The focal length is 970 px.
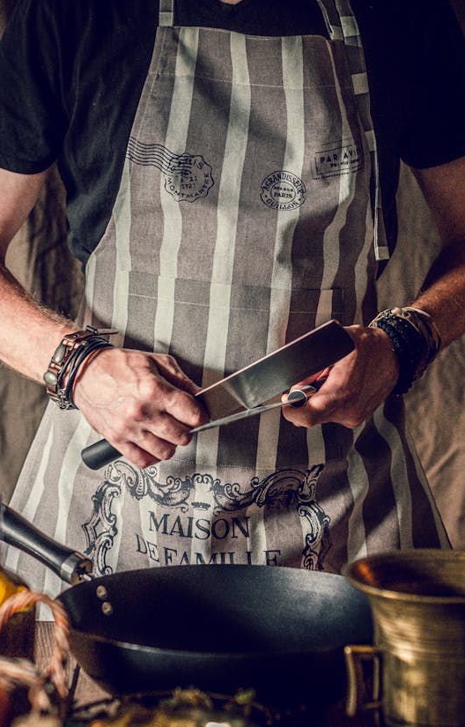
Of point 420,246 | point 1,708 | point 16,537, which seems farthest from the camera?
point 420,246

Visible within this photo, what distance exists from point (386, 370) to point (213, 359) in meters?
0.26

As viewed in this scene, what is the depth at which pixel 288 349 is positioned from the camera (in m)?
1.21

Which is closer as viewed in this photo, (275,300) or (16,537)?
(16,537)

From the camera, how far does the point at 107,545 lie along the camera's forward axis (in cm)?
147

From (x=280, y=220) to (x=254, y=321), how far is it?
6.2 inches

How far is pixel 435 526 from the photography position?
5.05 feet

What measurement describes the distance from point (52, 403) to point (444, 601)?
3.31 ft

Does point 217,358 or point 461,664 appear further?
point 217,358

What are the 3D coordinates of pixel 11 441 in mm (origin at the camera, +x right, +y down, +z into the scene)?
(-505, 177, 2215)

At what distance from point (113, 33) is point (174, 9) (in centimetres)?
11

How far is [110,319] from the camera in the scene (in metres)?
1.54

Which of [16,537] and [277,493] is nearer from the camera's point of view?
[16,537]

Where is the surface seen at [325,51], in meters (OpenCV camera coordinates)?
(0.15, -0.49, 1.53)

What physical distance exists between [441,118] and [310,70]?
24 centimetres

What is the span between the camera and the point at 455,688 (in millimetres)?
755

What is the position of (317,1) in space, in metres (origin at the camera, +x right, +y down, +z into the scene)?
(0.14, -0.58, 1.56)

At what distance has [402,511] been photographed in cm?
151

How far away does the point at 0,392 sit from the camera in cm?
221

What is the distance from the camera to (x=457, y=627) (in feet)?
2.44

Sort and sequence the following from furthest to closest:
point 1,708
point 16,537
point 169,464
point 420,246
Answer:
point 420,246 → point 169,464 → point 16,537 → point 1,708

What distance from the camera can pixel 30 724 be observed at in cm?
53

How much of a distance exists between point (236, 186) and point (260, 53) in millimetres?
219
